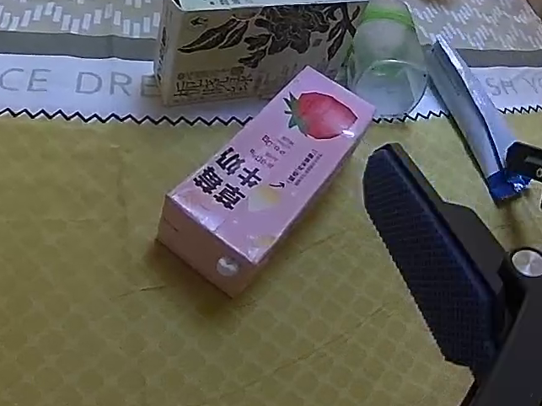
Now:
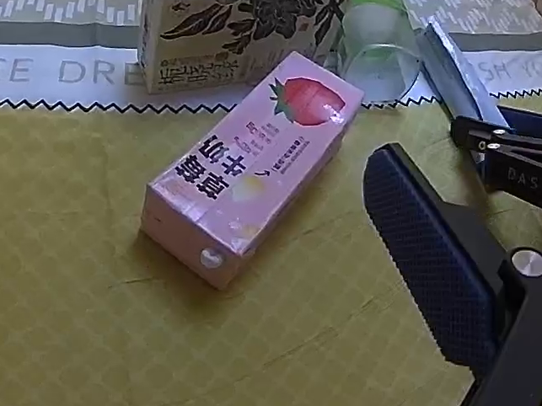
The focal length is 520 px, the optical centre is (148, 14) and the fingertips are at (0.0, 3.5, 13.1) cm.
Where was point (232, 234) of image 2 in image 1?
[248, 243]
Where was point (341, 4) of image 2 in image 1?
[354, 20]
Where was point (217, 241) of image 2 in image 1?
[234, 250]
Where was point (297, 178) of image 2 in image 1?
[310, 190]
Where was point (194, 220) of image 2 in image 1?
[211, 229]
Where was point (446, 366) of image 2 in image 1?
[450, 370]
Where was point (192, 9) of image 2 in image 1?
[210, 24]
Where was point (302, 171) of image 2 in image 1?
[315, 183]
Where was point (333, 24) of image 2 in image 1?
[345, 39]
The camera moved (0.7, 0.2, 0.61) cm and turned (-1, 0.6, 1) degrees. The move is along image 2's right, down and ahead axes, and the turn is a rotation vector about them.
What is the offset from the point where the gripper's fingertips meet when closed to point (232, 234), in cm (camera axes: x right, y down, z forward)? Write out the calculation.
In image 1: (248, 243)
Lens distortion: too large to triangulate
Depth by eye ≈ 19.9 cm
Right of the camera ≈ 3.4 cm
Down from the camera ≈ 9.1 cm
From the fingertips = (right, down, depth) − fingertips = (3.4, 9.1, 19.9) − (0.0, 3.5, 13.1) = (3.4, 5.6, 6.8) cm
Would closing now pinch that exact spot? no
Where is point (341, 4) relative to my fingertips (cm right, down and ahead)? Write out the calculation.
In image 1: (354, 20)
Lens distortion: too large to triangulate
Depth by eye ≈ 30.7 cm
Right of the camera ≈ 12.0 cm
Down from the camera ≈ -0.6 cm
From the fingertips = (right, down, depth) − fingertips = (12.0, -0.6, 30.7) − (0.0, 3.5, 13.1) = (12.0, -4.1, 17.6) cm
Would closing now pinch that exact spot? no
